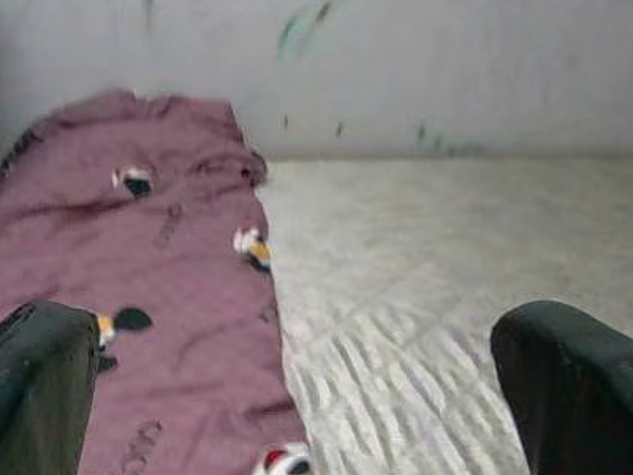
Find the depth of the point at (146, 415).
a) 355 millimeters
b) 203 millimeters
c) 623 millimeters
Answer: c) 623 millimeters
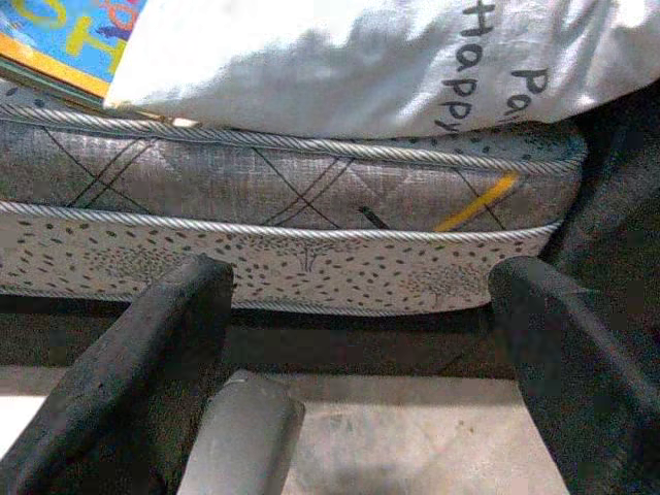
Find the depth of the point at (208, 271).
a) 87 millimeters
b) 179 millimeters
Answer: a) 87 millimeters
